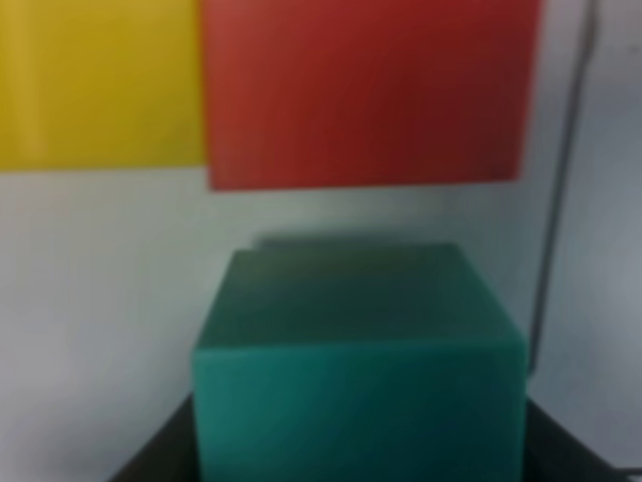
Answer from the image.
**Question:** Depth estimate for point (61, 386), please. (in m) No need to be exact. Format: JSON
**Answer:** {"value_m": 0.13}

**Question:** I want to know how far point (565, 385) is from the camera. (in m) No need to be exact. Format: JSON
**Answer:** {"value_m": 0.11}

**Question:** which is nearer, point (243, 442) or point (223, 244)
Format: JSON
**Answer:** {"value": "point (243, 442)"}

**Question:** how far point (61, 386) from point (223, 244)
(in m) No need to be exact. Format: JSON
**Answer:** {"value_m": 0.04}

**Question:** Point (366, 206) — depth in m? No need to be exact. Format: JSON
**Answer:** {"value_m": 0.12}

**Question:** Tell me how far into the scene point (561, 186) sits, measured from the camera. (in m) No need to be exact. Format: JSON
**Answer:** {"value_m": 0.12}

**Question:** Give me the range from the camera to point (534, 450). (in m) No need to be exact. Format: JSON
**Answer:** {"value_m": 0.10}

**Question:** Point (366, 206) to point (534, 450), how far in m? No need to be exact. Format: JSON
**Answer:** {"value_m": 0.05}

